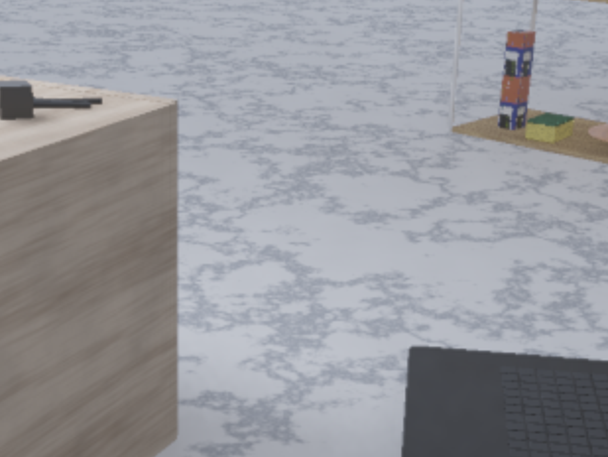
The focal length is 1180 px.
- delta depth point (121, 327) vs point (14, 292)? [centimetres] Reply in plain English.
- Depth difference is 14.0 centimeters.
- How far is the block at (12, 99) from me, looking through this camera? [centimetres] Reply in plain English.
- The depth is 91.9 centimeters.
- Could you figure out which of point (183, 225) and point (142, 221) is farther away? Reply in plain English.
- Point (183, 225) is farther.
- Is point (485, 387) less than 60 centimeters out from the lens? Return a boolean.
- False
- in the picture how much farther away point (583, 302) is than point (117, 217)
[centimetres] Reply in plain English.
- Close to 55.2 centimeters.
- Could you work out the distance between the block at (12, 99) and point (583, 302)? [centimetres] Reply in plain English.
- Best guess: 84.3 centimeters.
